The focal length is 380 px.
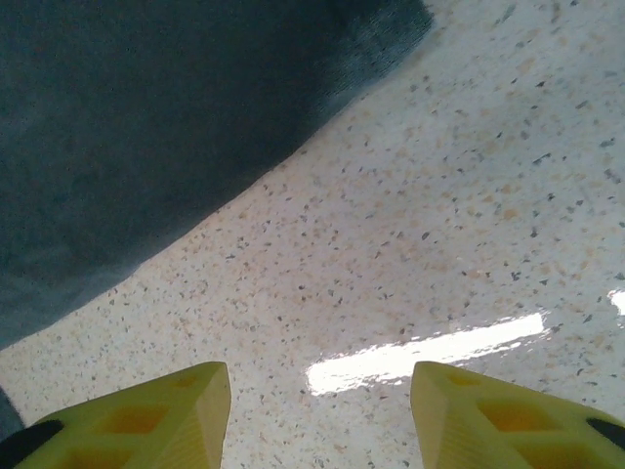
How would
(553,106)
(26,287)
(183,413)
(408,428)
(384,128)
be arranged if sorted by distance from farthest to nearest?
(26,287), (408,428), (384,128), (553,106), (183,413)

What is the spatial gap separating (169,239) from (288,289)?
2.67 inches

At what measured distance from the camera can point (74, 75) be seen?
187 millimetres

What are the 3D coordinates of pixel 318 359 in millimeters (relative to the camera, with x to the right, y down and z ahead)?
(2, 57, 180)

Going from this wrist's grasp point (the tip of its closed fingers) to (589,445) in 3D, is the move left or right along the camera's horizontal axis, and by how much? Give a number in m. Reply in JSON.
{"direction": "right", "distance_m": 0.039}

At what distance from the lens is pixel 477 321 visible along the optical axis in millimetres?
147

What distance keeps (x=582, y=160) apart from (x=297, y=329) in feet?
0.426

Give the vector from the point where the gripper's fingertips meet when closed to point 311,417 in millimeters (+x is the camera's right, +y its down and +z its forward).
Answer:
(-3, 56, 99)

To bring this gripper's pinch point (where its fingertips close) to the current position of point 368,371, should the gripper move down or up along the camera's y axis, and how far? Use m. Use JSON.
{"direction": "down", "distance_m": 0.025}

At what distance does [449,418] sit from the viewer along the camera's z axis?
6.9 centimetres

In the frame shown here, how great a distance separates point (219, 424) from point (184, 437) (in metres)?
0.022

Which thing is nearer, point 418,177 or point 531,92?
point 531,92

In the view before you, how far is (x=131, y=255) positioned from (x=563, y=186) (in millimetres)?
201

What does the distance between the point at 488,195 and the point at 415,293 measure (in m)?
0.047

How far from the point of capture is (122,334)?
232 mm

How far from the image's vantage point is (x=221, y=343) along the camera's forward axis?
202 millimetres

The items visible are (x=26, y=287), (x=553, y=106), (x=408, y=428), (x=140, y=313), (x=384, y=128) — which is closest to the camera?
(x=553, y=106)

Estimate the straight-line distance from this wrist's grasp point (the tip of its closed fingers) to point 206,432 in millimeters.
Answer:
29

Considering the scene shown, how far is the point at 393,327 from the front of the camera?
0.161 m

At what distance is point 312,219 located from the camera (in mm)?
161

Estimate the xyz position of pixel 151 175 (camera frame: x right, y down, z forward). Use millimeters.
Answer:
(-79, -31, 186)

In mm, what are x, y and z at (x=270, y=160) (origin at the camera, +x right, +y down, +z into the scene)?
(-18, -32, 159)

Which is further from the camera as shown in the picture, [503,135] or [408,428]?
[408,428]

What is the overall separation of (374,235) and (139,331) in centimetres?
15.7

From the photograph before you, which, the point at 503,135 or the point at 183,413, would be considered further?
the point at 503,135

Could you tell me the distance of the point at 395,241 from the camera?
0.150 m

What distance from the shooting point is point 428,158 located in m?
0.137
